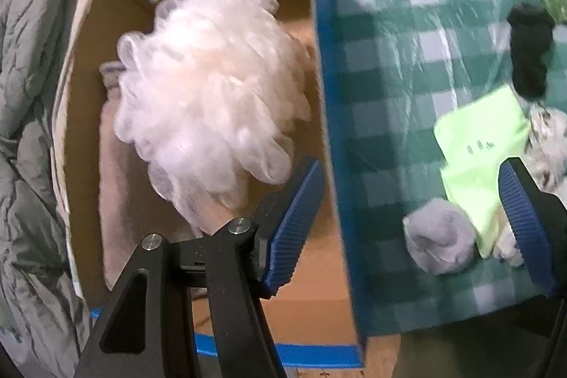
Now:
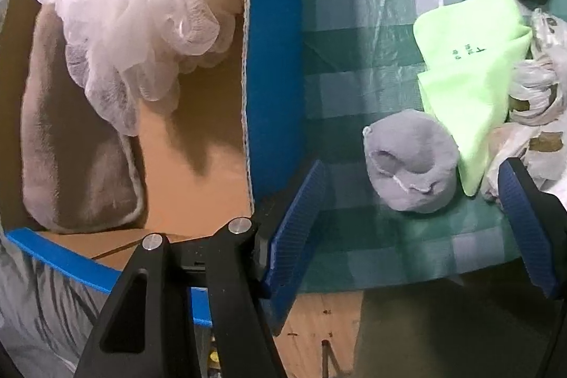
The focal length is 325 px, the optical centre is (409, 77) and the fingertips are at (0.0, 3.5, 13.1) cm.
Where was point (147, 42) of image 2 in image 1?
[235, 175]
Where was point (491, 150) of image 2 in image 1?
[500, 223]
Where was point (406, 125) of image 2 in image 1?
[435, 216]
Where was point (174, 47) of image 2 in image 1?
[260, 180]
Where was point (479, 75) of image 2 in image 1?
[488, 167]
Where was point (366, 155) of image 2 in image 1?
[406, 238]
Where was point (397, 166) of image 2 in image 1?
[430, 243]
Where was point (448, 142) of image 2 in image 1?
[467, 224]
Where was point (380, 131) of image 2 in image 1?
[415, 221]
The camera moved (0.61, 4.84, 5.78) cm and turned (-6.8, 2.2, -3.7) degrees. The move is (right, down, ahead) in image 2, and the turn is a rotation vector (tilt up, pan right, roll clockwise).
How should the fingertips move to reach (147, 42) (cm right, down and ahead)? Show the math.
Same point in image 1: (235, 175)
Lens distortion: too large to triangulate
Depth by eye ≈ 11.4 cm
Right of the camera ≈ -12.2 cm
Down from the camera ≈ -1.6 cm
Offset = (right, down, depth) - fingertips = (-12.2, -1.6, 11.4) - (0.0, 3.5, 13.1) = (-12.2, -5.1, -1.7) cm
Between the fingers? no
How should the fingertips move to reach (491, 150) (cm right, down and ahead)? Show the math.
Same point in image 1: (500, 223)
Lens distortion: too large to triangulate
Depth by eye ≈ 19.2 cm
Right of the camera ≈ 5.0 cm
Down from the camera ≈ 4.5 cm
Offset = (right, down, depth) - fingertips = (5.0, 4.5, 19.2) - (0.0, 3.5, 13.1) = (5.0, 1.0, 6.1) cm
Between the fingers? no
